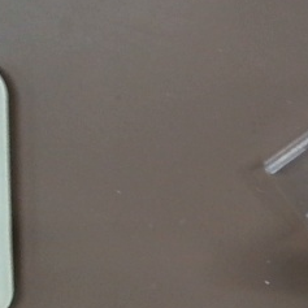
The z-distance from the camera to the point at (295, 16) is 17.3 in.
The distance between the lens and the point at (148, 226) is 19.6 in.
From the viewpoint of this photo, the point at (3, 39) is 19.3 in away.
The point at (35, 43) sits 19.1 in from the camera.
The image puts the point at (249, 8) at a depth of 17.6 in.
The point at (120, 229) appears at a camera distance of 19.8 in.
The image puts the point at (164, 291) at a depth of 19.9 in.
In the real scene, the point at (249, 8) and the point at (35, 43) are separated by 7.8 in, point to point.
